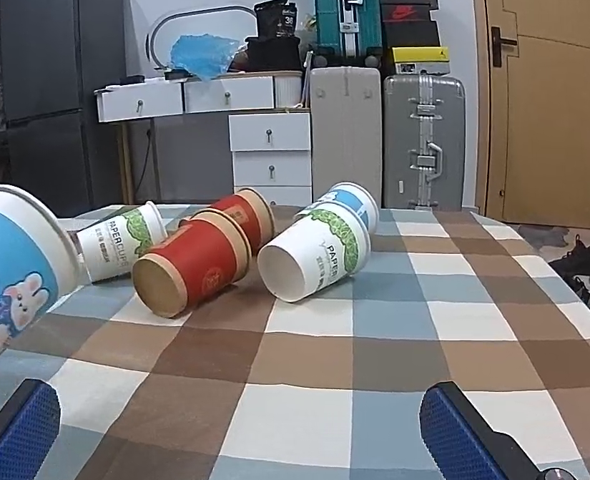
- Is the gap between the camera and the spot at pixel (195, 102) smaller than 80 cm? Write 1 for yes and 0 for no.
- 0
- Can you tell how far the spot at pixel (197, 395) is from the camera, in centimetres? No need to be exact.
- 25 cm
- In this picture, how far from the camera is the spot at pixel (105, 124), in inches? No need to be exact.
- 89 in
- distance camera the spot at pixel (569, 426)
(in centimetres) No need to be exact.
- 21 cm
